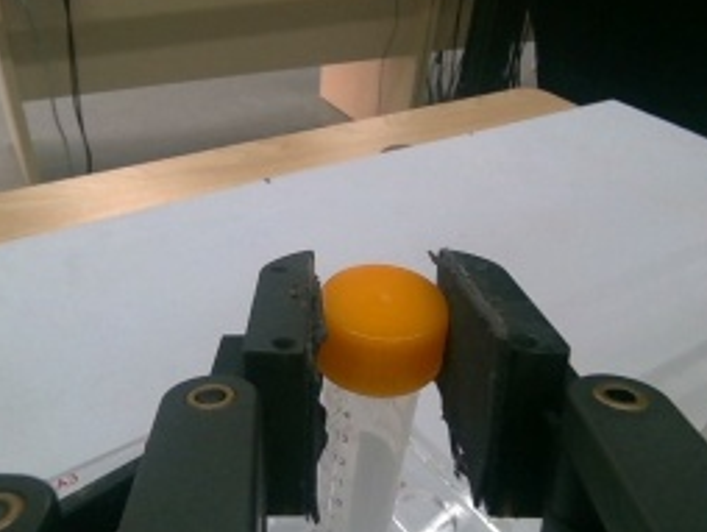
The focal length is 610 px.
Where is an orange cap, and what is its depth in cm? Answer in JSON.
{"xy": [377, 324], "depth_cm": 8.8}
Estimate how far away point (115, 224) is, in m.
0.38
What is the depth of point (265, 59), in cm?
159.6
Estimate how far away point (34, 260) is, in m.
0.35
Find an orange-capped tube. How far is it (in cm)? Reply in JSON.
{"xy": [360, 469], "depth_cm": 9.5}
